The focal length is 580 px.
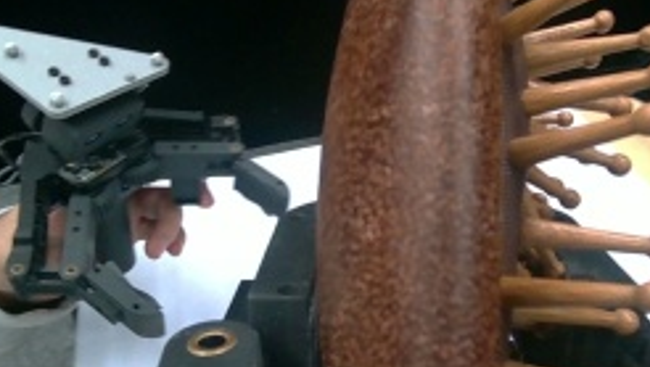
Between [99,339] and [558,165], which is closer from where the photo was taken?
[99,339]

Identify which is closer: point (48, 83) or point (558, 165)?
point (48, 83)

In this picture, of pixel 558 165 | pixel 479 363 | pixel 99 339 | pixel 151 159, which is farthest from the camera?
pixel 558 165

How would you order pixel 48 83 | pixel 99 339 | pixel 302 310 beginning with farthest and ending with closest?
pixel 99 339
pixel 48 83
pixel 302 310

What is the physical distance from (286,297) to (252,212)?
1.474 feet

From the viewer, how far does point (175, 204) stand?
37.6cm

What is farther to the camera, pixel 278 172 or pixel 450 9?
pixel 278 172

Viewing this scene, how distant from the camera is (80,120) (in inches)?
11.50

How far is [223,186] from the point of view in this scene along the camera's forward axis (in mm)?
549

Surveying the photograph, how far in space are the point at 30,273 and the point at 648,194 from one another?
48.2cm

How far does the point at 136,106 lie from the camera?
1.025 ft

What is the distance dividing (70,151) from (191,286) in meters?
0.196

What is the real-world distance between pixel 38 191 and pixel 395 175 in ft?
0.898

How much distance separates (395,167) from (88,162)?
27.6cm

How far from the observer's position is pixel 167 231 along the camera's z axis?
14.73 inches

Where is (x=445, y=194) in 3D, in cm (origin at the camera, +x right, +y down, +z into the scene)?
(1.2, 0.1, 5.5)

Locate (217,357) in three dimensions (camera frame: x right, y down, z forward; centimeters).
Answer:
(-1.2, 2.0, 6.7)

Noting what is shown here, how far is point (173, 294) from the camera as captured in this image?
46.0 centimetres

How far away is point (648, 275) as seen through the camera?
0.429 metres

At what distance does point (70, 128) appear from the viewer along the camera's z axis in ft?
0.949

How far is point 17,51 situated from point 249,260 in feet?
0.821

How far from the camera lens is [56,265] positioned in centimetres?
28.2

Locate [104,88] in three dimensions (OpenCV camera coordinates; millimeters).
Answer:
(-104, -45, 284)
